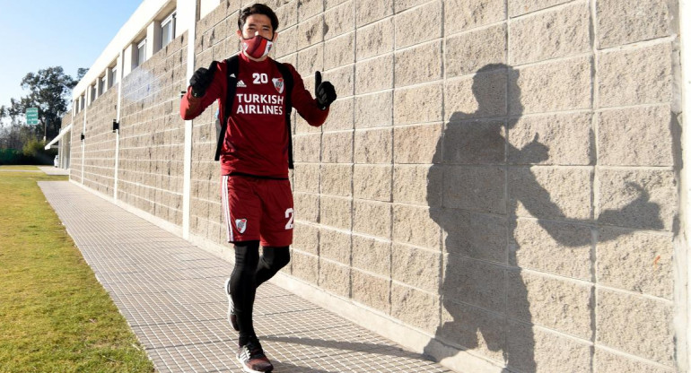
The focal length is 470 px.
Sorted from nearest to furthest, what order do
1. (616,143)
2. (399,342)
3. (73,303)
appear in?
(616,143) → (399,342) → (73,303)

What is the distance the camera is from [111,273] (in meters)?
5.31

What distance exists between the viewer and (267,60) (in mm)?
3240

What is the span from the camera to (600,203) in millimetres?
2213

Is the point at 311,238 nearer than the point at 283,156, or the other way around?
the point at 283,156

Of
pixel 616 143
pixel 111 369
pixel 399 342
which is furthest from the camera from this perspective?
pixel 399 342

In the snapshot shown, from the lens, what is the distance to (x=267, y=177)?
3.09 m

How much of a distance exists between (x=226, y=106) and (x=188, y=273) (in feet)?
9.97

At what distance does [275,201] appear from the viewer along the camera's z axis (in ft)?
10.2

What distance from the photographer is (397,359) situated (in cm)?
306

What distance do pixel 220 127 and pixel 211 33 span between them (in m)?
4.64

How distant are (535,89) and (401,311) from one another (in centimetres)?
178

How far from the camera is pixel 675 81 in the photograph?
1.96 metres

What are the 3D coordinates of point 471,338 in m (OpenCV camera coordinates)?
(0.76, 0.92, 2.82)

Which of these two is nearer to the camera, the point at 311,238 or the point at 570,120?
the point at 570,120

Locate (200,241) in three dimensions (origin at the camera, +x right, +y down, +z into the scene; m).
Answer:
(-2.19, 0.83, 7.07)

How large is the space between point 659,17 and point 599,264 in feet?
3.67

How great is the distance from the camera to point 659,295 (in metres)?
1.98

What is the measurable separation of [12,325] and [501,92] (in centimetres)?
379

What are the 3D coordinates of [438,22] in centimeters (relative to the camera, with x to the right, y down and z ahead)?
(62, -109, 312)

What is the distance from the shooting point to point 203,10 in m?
7.72

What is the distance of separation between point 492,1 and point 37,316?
4.04 m

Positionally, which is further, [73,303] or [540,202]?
[73,303]
